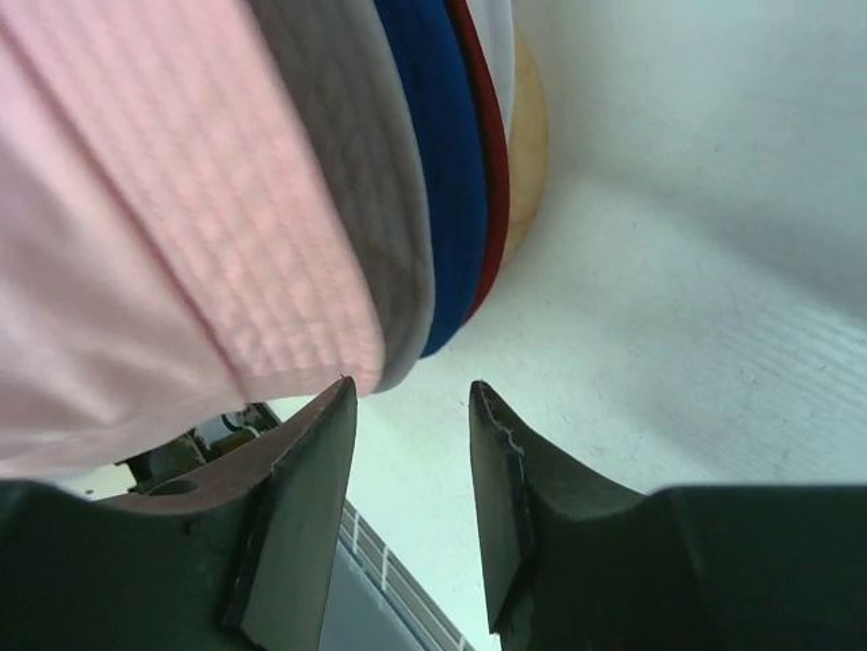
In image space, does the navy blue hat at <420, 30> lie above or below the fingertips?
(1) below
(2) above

(2)

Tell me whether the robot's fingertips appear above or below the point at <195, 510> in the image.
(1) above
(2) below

(1)

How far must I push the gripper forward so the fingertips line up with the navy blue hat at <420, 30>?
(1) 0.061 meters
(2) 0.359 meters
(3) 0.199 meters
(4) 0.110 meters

(1)

